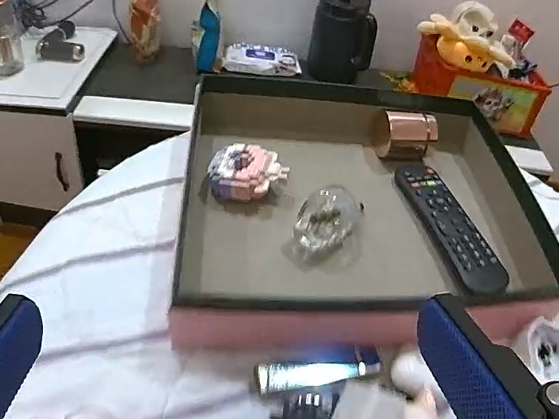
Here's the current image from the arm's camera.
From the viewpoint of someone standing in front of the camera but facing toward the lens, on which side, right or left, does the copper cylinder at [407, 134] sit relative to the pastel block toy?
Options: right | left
left
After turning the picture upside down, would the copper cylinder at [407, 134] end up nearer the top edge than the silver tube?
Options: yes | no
no
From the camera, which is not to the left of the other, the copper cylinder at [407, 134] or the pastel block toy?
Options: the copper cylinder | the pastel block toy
the copper cylinder
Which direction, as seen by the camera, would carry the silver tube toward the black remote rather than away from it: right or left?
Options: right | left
right
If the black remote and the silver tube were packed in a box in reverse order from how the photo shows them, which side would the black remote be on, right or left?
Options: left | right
left
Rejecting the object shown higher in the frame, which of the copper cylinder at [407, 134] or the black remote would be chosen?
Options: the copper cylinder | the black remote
the black remote
